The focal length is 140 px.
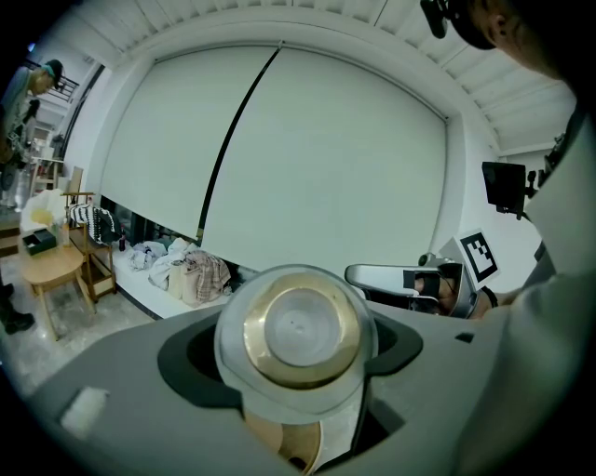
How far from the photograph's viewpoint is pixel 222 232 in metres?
0.89

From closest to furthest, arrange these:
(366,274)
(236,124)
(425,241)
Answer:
(366,274) < (236,124) < (425,241)

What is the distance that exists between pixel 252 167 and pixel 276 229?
42.9 cm

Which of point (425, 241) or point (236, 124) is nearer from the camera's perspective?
point (236, 124)

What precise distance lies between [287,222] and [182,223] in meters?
0.76

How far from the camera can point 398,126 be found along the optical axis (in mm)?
816

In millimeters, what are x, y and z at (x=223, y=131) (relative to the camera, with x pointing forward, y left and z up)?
(784, 515, 727)

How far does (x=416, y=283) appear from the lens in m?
0.11

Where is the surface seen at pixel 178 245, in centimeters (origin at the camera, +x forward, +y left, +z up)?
(80.1, 81.7, -7.4)

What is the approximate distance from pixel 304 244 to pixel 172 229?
38.79 inches

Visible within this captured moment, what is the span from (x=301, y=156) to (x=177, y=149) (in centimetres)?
95.3

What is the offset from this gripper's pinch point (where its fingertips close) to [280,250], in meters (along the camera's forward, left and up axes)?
(0.803, 0.114, -0.047)

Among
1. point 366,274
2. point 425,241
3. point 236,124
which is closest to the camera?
point 366,274

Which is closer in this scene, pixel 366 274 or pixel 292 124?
pixel 366 274

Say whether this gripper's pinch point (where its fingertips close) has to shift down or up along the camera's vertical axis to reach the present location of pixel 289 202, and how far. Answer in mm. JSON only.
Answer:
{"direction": "up", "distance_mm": 263}

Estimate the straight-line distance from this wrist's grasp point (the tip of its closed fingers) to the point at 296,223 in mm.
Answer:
793

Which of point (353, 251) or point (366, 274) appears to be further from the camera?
point (353, 251)

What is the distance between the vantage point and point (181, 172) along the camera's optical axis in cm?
80.7

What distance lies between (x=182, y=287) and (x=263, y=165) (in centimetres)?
91.6

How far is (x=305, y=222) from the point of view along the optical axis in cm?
89.3

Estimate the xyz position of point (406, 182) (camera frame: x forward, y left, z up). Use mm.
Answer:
(879, -835, 403)

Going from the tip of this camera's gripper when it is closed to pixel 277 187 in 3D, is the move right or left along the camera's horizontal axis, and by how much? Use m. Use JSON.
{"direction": "left", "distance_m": 0.128}

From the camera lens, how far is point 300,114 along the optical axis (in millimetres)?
793

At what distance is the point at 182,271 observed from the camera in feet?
2.24

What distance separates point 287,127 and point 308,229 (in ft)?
2.30

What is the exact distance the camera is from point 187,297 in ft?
2.28

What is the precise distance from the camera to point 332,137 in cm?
82.3
